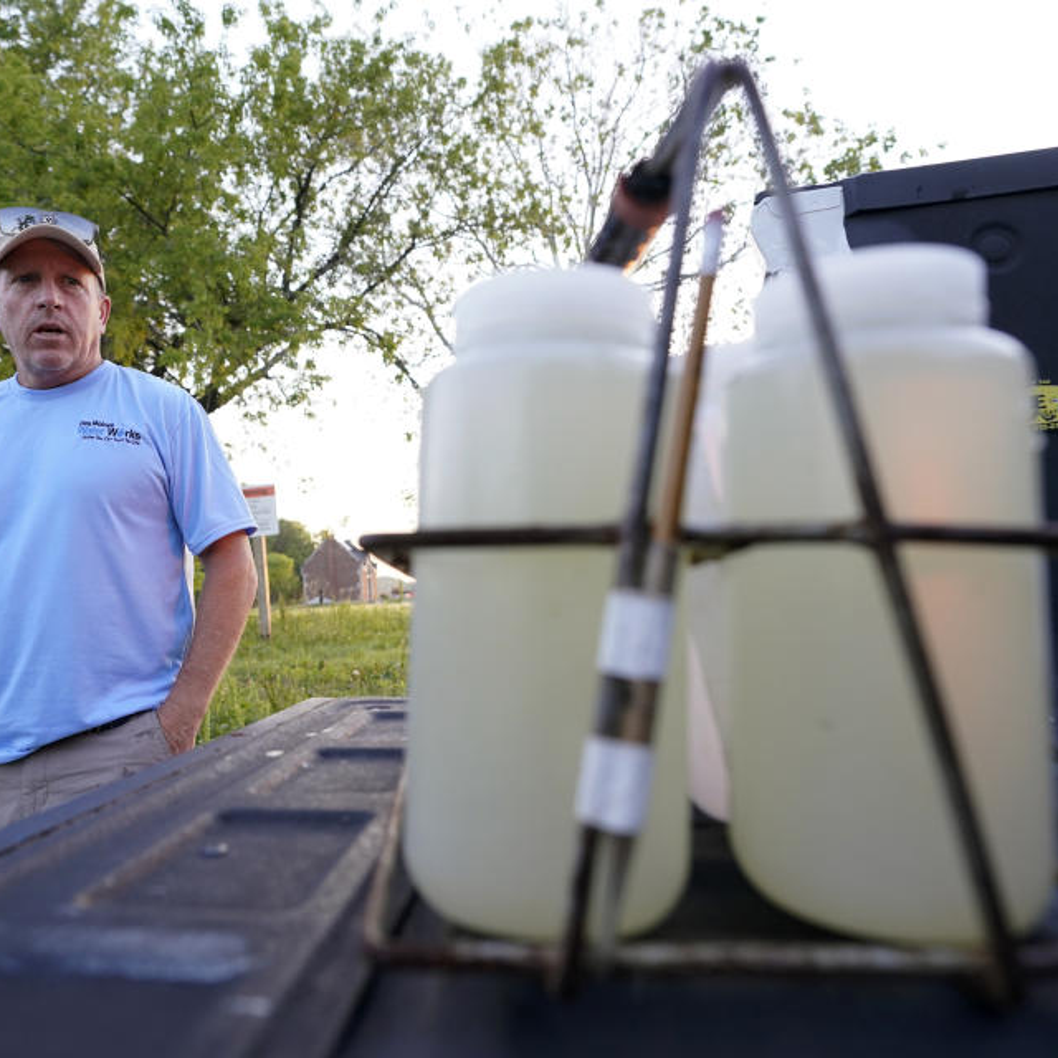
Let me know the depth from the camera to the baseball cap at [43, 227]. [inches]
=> 63.2
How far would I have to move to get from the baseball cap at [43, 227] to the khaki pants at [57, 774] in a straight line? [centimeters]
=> 86.0
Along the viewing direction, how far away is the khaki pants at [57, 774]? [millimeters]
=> 1455
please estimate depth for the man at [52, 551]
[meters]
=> 1.466
